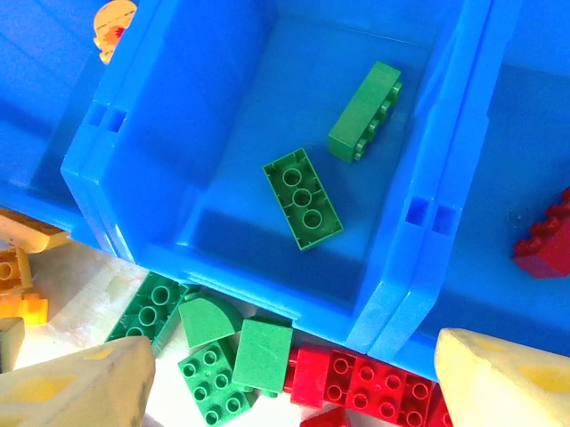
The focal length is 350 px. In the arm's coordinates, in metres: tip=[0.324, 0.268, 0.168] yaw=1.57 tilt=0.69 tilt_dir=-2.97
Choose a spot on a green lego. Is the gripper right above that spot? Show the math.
Green lego: pixel (375, 98)
Spot straight below the gripper: (319, 324)
Gap right in the picture ≈ 0.043 m
Gap up in the picture ≈ 0.142 m
Picture right, in the arm's axes = (cos(yaw), sin(yaw)) = (cos(1.57), sin(1.57)) = (0.001, 1.000)
Picture up, in the arm's axes = (-sin(yaw), cos(yaw)) = (-1.000, 0.001)
Move = gap right × picture right + gap up × picture up = 0.043 × (0.001, 1.000) + 0.142 × (-1.000, 0.001) = (-0.142, 0.043) m
New position = tip + move = (0.324, 0.268) + (-0.142, 0.043) = (0.182, 0.311) m
Length of the move = √((-0.142)² + 0.043²) = 0.148 m
Lined up (within 0.02 m)? 0.148 ≥ 0.02, so no
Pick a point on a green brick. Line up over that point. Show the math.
Green brick: pixel (264, 349)
Spot straight below the gripper: (319, 324)
Gap right in the picture ≈ -0.036 m
Gap up in the picture ≈ -0.016 m
Picture right, in the arm's axes = (cos(yaw), sin(yaw)) = (cos(1.57), sin(1.57)) = (0.001, 1.000)
Picture up, in the arm's axes = (-sin(yaw), cos(yaw)) = (-1.000, 0.001)
Move = gap right × picture right + gap up × picture up = -0.036 × (0.001, 1.000) + (-0.016) × (-1.000, 0.001) = (0.016, -0.036) m
New position = tip + move = (0.324, 0.268) + (0.016, -0.036) = (0.340, 0.232) m
Length of the move = √(0.016² + (-0.036)²) = 0.039 m
Lined up before the move (within 0.02 m)? 0.039 ≥ 0.02, so no
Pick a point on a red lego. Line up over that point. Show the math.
Red lego: pixel (543, 255)
Spot straight below the gripper: (319, 324)
Gap right in the picture ≈ 0.130 m
Gap up in the picture ≈ 0.034 m
Picture right, in the arm's axes = (cos(yaw), sin(yaw)) = (cos(1.57), sin(1.57)) = (0.001, 1.000)
Picture up, in the arm's axes = (-sin(yaw), cos(yaw)) = (-1.000, 0.001)
Move = gap right × picture right + gap up × picture up = 0.130 × (0.001, 1.000) + 0.034 × (-1.000, 0.001) = (-0.034, 0.130) m
New position = tip + move = (0.324, 0.268) + (-0.034, 0.130) = (0.290, 0.398) m
Length of the move = √((-0.034)² + 0.130²) = 0.134 m
Lined up before the move (within 0.02 m)? 0.134 ≥ 0.02, so no
